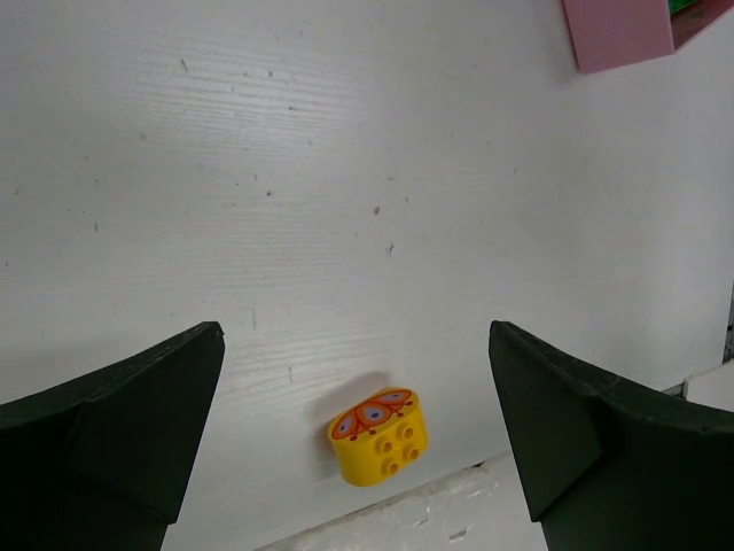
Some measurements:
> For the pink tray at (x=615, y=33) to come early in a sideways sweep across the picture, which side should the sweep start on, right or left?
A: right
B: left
A
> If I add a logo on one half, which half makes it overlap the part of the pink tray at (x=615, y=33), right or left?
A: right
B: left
A
